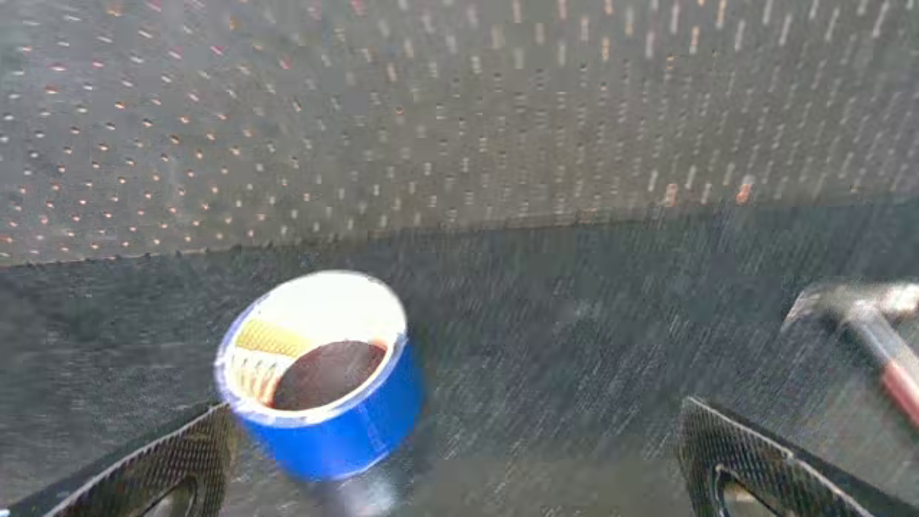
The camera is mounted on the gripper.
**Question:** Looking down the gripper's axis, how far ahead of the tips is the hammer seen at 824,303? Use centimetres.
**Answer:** Approx. 19.6 centimetres.

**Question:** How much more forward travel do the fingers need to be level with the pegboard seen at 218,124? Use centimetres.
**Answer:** Something like 25.4 centimetres.

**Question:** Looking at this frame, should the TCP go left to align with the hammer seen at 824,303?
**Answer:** No

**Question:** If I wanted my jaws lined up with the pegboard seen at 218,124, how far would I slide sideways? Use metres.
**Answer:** Probably 0.188 metres to the left.

